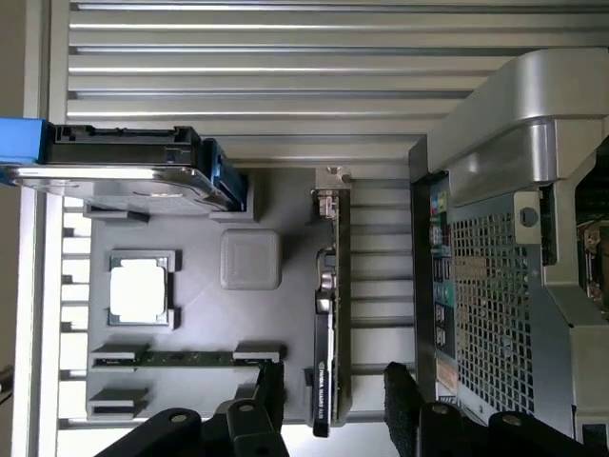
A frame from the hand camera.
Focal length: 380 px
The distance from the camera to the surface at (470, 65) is 0.34 m.
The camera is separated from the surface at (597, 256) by 0.30 m.
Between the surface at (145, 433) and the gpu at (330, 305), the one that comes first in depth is the surface at (145, 433).
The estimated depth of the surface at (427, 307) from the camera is 0.31 m.
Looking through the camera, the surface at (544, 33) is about 0.34 m away.
